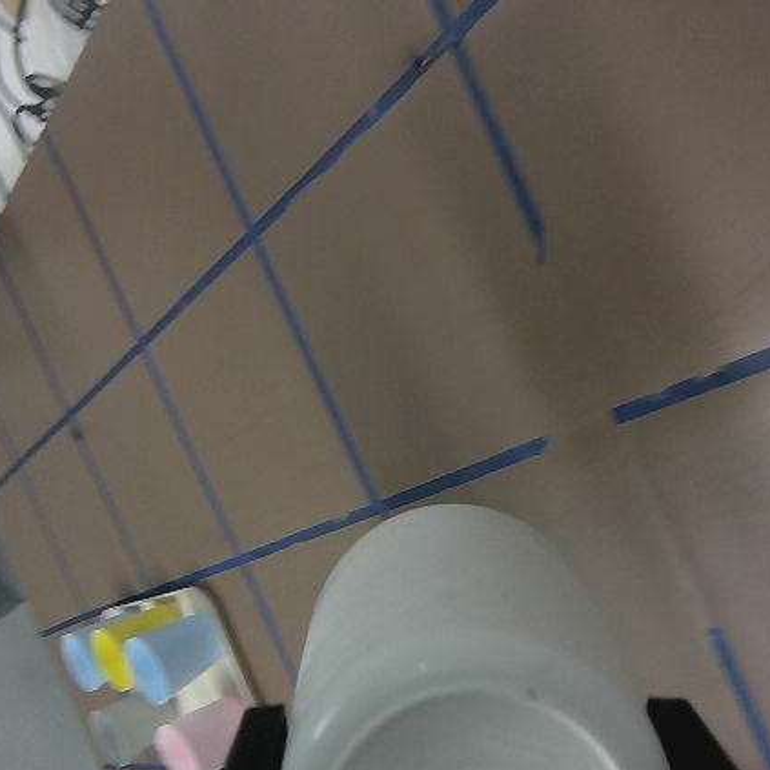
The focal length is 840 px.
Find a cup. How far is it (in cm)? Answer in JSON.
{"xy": [173, 654], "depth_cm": 87.1}
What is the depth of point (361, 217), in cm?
57.9
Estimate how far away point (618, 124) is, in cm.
43.1
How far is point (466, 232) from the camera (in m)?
0.52
